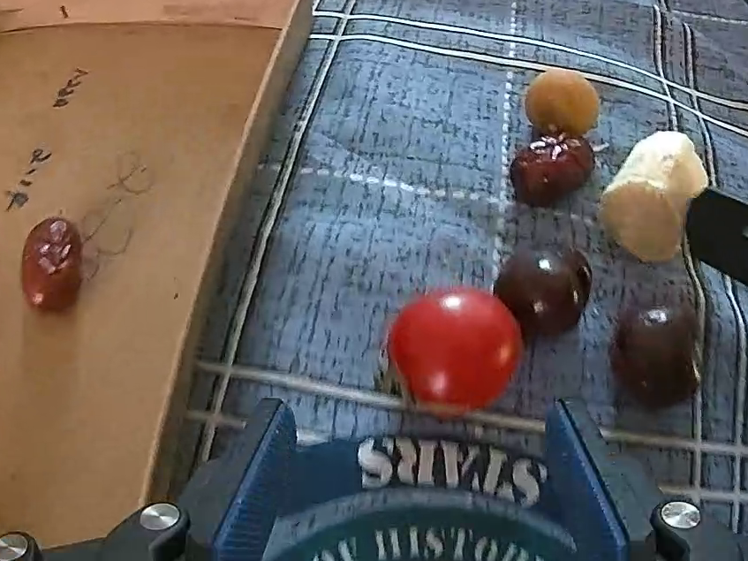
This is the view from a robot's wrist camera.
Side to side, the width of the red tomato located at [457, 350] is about 3.1 cm.
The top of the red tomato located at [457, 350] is 2.4 cm above the work surface.
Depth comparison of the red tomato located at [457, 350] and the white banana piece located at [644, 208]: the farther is the white banana piece.
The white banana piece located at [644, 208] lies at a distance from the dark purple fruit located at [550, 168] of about 3.2 cm.
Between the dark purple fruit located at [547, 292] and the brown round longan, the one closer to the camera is the dark purple fruit.
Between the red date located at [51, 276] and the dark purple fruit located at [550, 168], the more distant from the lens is the dark purple fruit.
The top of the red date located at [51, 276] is 2.0 cm above the work surface.
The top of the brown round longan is 1.9 cm above the work surface.
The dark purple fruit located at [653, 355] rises 1.9 cm from the work surface.
